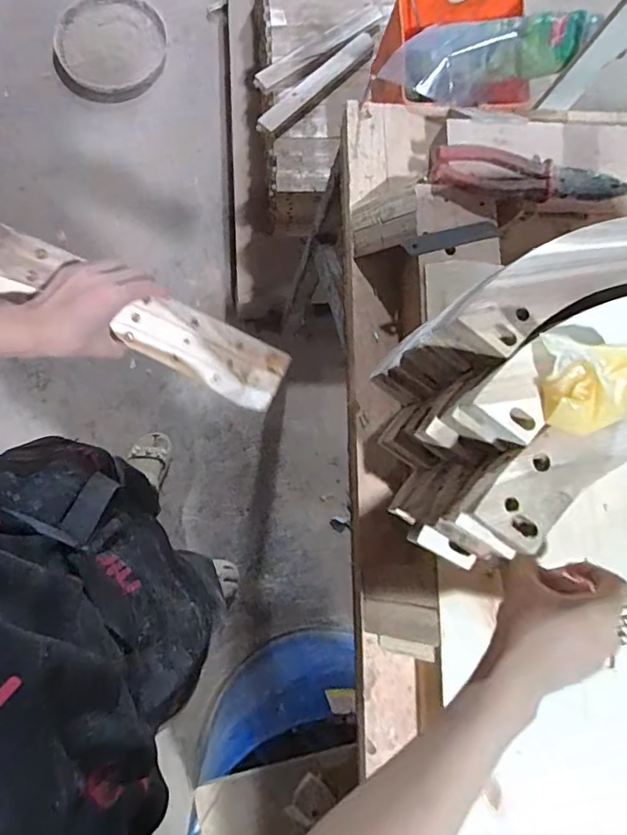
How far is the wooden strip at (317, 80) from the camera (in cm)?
111.4
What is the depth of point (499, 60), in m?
0.554
